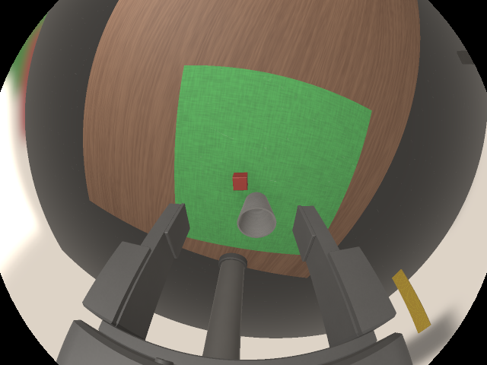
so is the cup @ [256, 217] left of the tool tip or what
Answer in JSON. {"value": false}
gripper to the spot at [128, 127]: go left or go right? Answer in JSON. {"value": "left"}
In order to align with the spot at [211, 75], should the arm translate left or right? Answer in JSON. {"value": "left"}
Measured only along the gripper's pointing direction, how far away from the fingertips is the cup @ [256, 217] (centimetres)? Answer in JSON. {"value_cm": 20.3}
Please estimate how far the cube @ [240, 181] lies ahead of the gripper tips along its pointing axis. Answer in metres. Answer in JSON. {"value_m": 0.201}
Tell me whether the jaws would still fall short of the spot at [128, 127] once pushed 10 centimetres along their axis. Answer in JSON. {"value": true}
